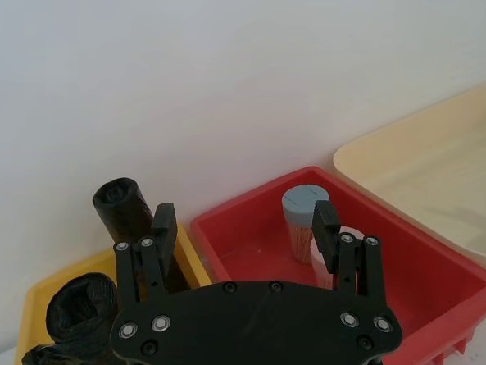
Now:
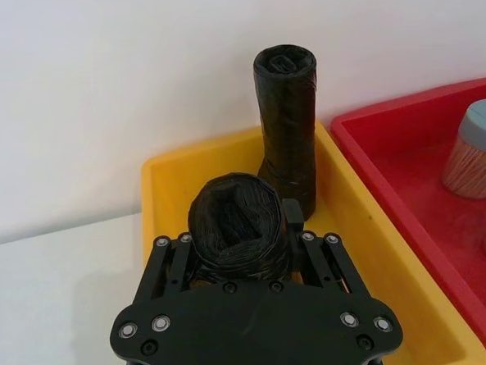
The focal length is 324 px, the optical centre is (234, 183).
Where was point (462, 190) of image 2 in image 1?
[303, 259]
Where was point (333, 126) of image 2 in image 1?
[192, 226]
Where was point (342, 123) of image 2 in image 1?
[198, 223]
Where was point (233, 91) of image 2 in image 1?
hidden
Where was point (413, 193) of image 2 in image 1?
[271, 268]
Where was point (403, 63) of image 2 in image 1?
[236, 168]
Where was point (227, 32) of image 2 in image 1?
[83, 171]
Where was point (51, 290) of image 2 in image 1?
out of view
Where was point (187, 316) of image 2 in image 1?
on the gripper
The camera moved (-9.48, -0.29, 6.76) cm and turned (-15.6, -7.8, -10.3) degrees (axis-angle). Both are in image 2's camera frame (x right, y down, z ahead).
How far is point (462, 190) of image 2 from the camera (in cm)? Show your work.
Match in image 1: (303, 259)
Lens distortion: small
Without the rotation = (303, 259) rotated by (15.6, 7.8, 10.3) degrees = (341, 186)
Disparity in x = 341 - 462 = -121 px
Pixels from centre = 341 - 234 = 107 px
Depth = (focal length · move right - pixels from centre · move ahead) / disparity = (324 · (-9.48) - 107 · 6.76) / (-121) = (-3071.52 - 723.32) / (-121) = -3794.84 / (-121) = 31.4 cm
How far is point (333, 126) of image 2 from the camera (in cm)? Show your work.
Match in image 1: (192, 226)
Lens distortion: small
Without the rotation = (192, 226) rotated by (15.6, 7.8, 10.3) degrees = (237, 133)
Disparity in x = 237 - 333 = -96 px
Pixels from centre = 237 - 234 = 3 px
Depth = (focal length · move right - pixels from centre · move ahead) / disparity = (324 · (-9.48) - 3 · 6.76) / (-96) = (-3071.52 - 20.28) / (-96) = -3091.8 / (-96) = 32.2 cm
